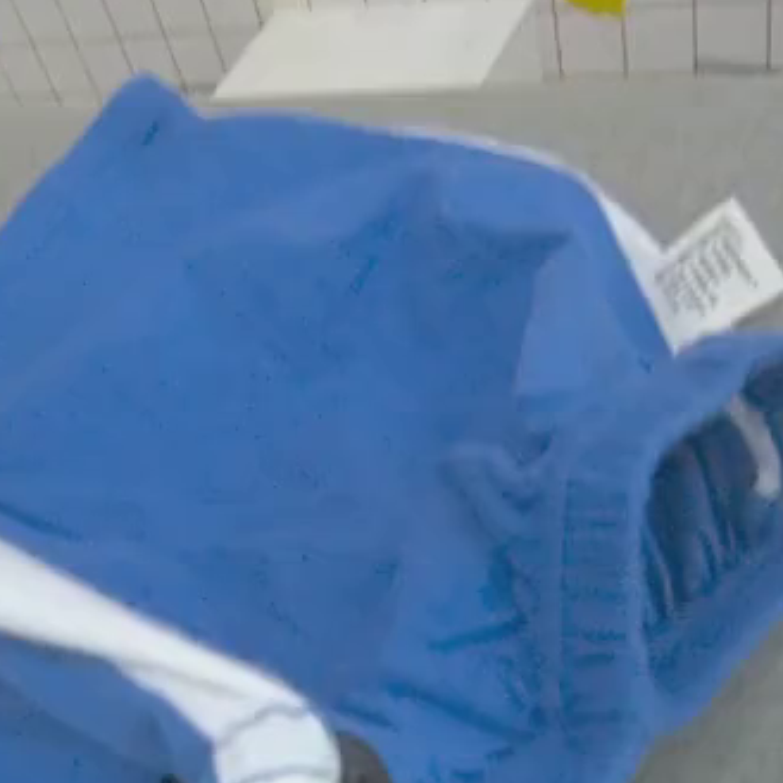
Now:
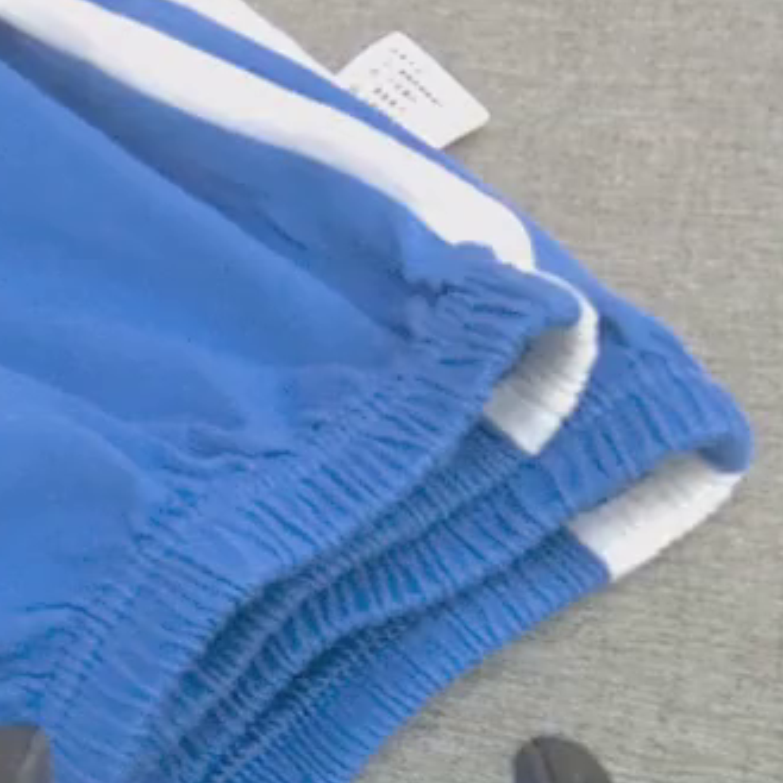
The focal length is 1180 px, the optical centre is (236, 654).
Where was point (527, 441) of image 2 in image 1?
moved
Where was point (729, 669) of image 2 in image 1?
out of view
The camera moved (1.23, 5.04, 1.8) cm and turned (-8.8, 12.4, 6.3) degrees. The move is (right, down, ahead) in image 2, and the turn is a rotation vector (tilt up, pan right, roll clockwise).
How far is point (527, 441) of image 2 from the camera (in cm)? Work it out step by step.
In image 1: it moved, so can't triangulate
Depth by eye ≈ 16.1 cm
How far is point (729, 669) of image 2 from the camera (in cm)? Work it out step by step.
In image 1: out of view, so can't triangulate
Depth by eye ≈ 16.8 cm
